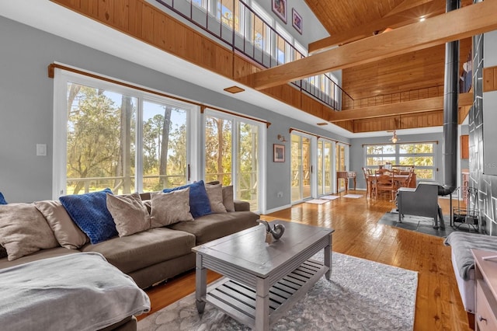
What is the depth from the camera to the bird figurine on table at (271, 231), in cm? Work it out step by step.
Edges: (257, 220), (284, 232)
True size parallel to the image plane ≈ 24.6 cm
Apparent size = √((284 - 257)² + (232 - 220)²) = 30 px
Focal length ≈ 240 px
Depth = focal length · true size / apparent size = 240 · 24.6 / 30 = 196.8 cm
